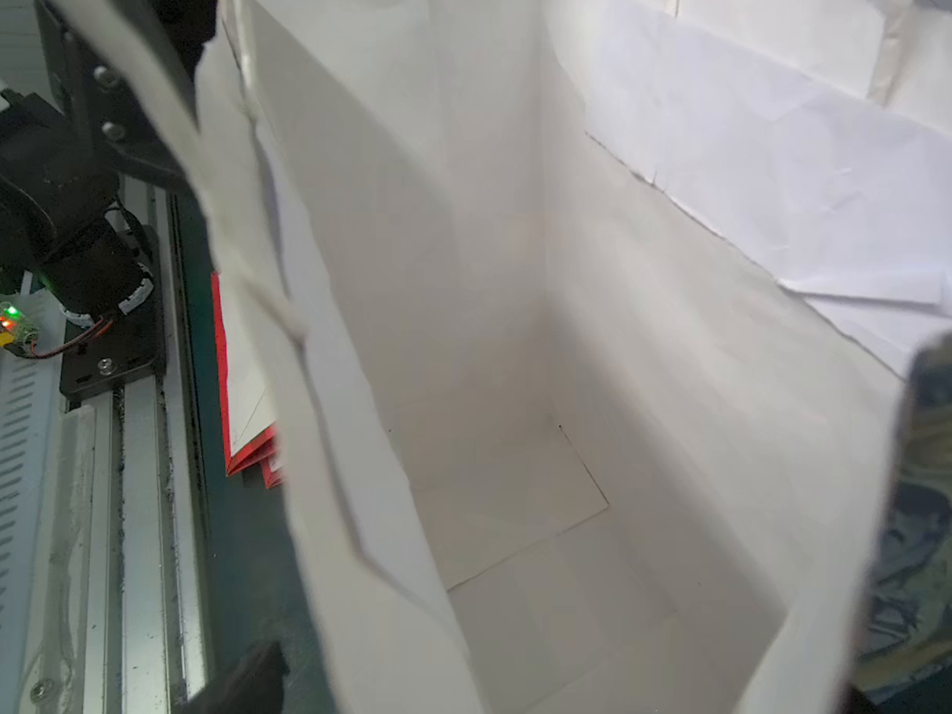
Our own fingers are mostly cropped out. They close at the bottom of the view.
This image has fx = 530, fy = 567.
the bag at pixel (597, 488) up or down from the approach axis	down
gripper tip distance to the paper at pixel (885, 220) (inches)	5
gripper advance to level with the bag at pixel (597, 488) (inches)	8
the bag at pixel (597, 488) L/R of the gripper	right
